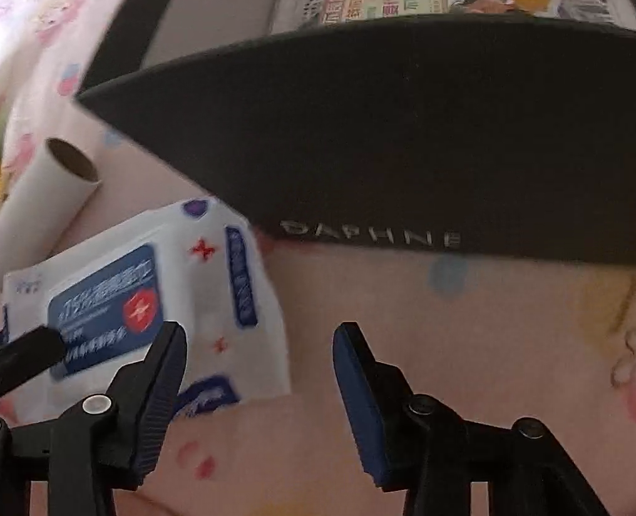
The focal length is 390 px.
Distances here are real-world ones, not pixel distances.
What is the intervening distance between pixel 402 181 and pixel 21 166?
293mm

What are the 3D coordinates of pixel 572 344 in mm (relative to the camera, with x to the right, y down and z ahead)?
(103, 36, 127)

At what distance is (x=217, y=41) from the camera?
4.70 inches

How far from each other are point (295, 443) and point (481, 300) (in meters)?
0.097

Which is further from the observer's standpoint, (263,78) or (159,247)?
(159,247)

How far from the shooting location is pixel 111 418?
0.066 meters

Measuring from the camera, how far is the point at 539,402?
0.418 ft

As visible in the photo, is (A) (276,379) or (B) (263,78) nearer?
(B) (263,78)

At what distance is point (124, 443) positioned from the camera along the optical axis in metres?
0.063

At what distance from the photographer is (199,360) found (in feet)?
0.463

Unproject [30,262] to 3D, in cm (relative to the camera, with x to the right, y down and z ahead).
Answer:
(-17.5, 0.6, 18.9)

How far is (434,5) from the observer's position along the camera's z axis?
12.2 cm

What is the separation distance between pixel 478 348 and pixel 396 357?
33mm

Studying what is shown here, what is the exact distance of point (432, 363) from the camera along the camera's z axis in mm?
144

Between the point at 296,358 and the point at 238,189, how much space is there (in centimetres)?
7.8

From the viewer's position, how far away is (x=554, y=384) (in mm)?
127

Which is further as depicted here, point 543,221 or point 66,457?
point 543,221

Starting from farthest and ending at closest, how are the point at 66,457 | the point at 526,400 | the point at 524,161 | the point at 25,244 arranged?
the point at 25,244
the point at 526,400
the point at 524,161
the point at 66,457

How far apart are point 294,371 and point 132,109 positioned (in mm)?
121

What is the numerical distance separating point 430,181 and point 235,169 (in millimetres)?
54

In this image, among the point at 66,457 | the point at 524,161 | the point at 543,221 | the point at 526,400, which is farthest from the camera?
the point at 526,400

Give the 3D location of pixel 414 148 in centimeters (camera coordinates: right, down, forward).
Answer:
(2.1, -2.3, 8.0)

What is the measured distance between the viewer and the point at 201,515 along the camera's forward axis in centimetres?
16.4
